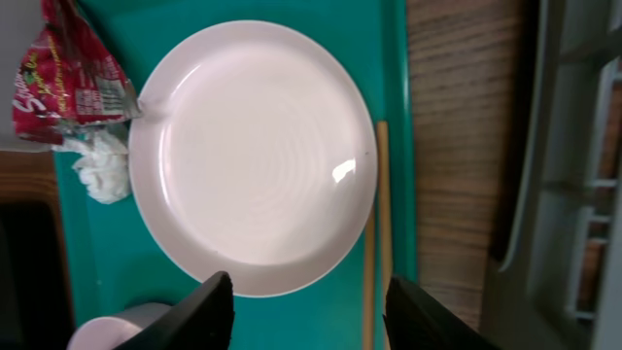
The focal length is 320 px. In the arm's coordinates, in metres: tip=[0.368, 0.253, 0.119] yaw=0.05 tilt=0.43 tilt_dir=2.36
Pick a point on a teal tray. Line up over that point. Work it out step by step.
Teal tray: at (384, 58)
Going straight down, the gripper lands at: (360, 210)
Error right in the image ~ 0.011 m
Error up in the image ~ 0.094 m
Image right, in the arm's axes = (cos(yaw), sin(yaw)) = (cos(0.05), sin(0.05)) = (0.999, 0.050)
Image up, in the arm's axes = (-sin(yaw), cos(yaw)) = (-0.050, 0.999)
Move = error right * image right + error up * image up = 0.011 * (0.999, 0.050) + 0.094 * (-0.050, 0.999) = (0.006, 0.094) m
Goal = tip + move = (0.368, 0.253) + (0.006, 0.094) = (0.374, 0.347) m
Length of the move = sqrt(0.006**2 + 0.094**2) = 0.094 m
Lined up before moving (within 0.02 m)? 0.094 >= 0.02, so no
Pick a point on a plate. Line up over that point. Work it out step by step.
Plate: at (254, 146)
Going straight down, the gripper lands at: (360, 210)
Error right in the image ~ -0.079 m
Error up in the image ~ 0.038 m
Image right, in the arm's axes = (cos(yaw), sin(yaw)) = (cos(0.05), sin(0.05)) = (0.999, 0.050)
Image up, in the arm's axes = (-sin(yaw), cos(yaw)) = (-0.050, 0.999)
Move = error right * image right + error up * image up = -0.079 * (0.999, 0.050) + 0.038 * (-0.050, 0.999) = (-0.081, 0.034) m
Goal = tip + move = (0.368, 0.253) + (-0.081, 0.034) = (0.287, 0.287) m
Length of the move = sqrt((-0.081)**2 + 0.034**2) = 0.088 m
Lined up before moving (within 0.02 m)? 0.088 >= 0.02, so no
